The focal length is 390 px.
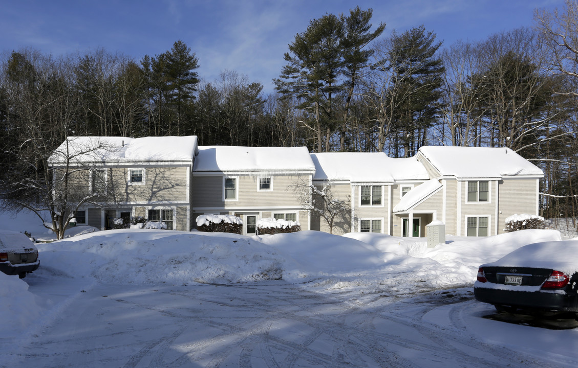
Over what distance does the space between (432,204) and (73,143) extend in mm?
25127

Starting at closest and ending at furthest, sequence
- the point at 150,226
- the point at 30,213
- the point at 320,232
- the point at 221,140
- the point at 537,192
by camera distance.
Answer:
the point at 320,232 < the point at 150,226 < the point at 537,192 < the point at 30,213 < the point at 221,140

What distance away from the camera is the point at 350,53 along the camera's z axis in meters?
37.9

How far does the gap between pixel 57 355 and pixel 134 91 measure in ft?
122

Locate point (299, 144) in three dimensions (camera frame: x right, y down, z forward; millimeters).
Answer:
(1255, -4864, 47844)

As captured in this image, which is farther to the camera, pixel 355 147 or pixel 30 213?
pixel 355 147

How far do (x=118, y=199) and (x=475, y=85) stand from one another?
116 ft

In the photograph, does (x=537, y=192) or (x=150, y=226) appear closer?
(x=150, y=226)

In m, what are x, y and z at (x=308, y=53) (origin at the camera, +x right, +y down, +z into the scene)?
(1.92, -12.93, 38.56)

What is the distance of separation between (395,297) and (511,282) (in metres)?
2.86

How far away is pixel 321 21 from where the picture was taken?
37.5 m

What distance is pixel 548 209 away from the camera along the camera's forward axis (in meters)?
39.4

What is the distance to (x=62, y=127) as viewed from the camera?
27.5 m

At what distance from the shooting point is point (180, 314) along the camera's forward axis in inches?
293

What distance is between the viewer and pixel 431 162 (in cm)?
2842

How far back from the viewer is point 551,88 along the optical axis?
3531 cm

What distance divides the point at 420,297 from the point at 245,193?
18943 millimetres

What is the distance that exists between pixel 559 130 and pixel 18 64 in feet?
170

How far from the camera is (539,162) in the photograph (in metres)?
39.1

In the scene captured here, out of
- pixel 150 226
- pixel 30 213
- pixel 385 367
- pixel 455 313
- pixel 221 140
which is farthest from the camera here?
pixel 221 140

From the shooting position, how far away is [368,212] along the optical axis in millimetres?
28328

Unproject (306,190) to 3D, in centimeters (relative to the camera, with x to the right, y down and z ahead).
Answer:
(122, 45, 2733)
